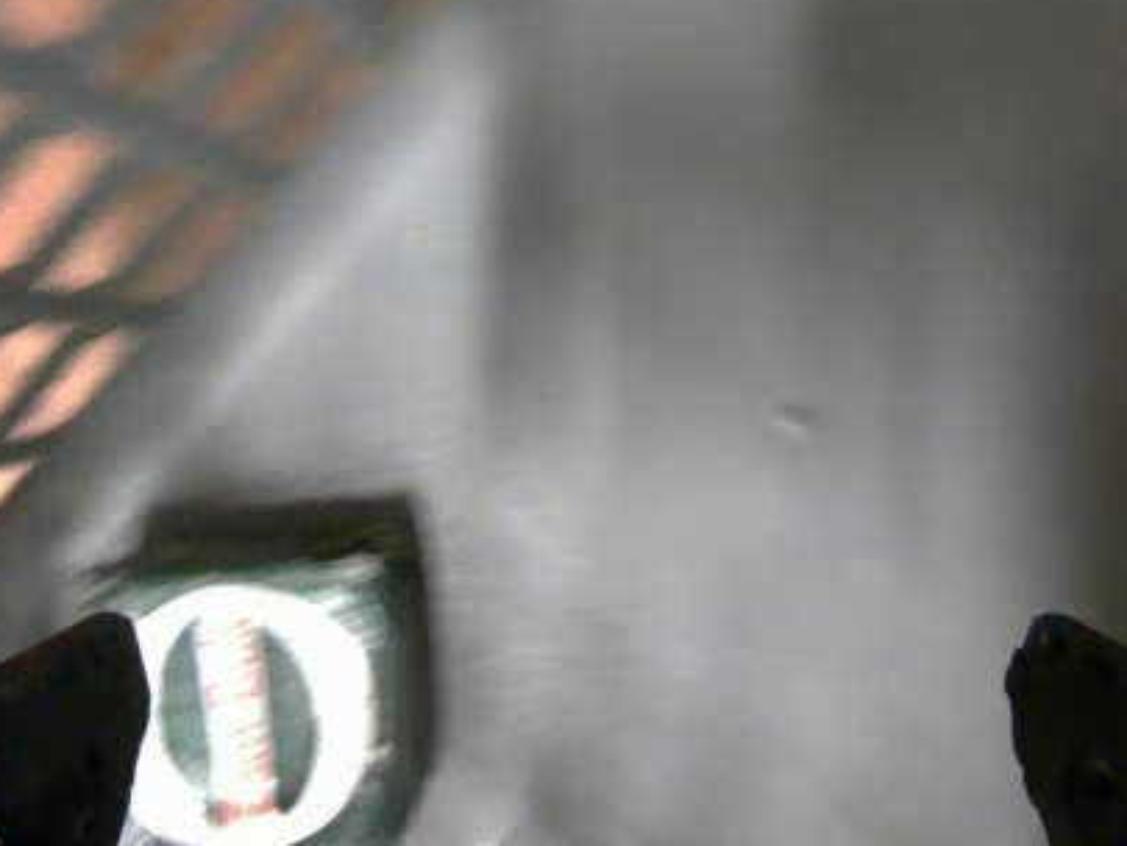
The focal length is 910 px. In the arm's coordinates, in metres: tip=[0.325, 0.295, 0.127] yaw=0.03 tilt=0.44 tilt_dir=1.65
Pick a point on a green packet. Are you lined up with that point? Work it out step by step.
Green packet: at (268, 596)
Where the gripper would land: (577, 484)
Error right in the picture ~ -0.065 m
Error up in the picture ~ -0.020 m
Picture right, in the arm's axes = (cos(yaw), sin(yaw)) = (cos(0.03), sin(0.03)) = (1.000, 0.030)
Picture up, in the arm's axes = (-sin(yaw), cos(yaw)) = (-0.030, 1.000)
Move = error right * picture right + error up * picture up = -0.065 * (1.000, 0.030) + (-0.020) * (-0.030, 1.000) = (-0.064, -0.022) m
New position = tip + move = (0.325, 0.295) + (-0.064, -0.022) = (0.261, 0.273) m
Length of the move = sqrt((-0.064)**2 + (-0.022)**2) = 0.068 m
Lined up (within 0.02 m)? 0.068 >= 0.02, so no
